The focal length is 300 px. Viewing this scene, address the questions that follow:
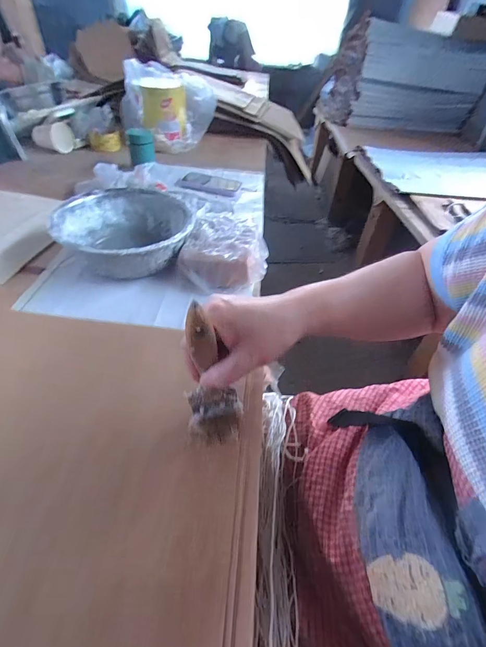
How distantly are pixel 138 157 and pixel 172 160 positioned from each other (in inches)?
6.25

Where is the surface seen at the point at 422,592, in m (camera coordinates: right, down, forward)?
(0.129, 0.194, 0.219)

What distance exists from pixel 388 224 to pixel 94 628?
1423mm

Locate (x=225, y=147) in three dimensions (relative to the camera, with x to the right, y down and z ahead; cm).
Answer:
(-6.2, -62.6, 108.4)

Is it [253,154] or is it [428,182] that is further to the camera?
[428,182]

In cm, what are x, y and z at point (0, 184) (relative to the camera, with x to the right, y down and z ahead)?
(-66.4, -38.0, 83.4)

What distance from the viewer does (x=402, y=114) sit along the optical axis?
73.71 inches

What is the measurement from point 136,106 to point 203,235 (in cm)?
72.4

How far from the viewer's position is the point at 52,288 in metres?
0.479

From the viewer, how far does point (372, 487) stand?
0.282 meters

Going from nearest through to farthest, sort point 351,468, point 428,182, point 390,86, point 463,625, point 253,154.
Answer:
point 463,625, point 351,468, point 253,154, point 428,182, point 390,86

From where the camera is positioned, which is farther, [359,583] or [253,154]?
[253,154]

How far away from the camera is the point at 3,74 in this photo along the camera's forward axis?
145.4cm

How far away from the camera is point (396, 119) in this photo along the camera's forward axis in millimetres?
1889

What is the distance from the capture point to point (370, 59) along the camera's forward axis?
149.2 cm

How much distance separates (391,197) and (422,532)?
125.3 cm

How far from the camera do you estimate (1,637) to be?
0.689 feet

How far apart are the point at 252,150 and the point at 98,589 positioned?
3.998 ft

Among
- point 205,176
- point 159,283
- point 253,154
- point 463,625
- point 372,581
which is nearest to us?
point 463,625

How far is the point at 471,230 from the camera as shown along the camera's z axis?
0.846ft

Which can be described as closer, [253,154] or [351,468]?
[351,468]

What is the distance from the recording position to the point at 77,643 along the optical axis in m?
0.212

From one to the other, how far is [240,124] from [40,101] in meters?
0.699
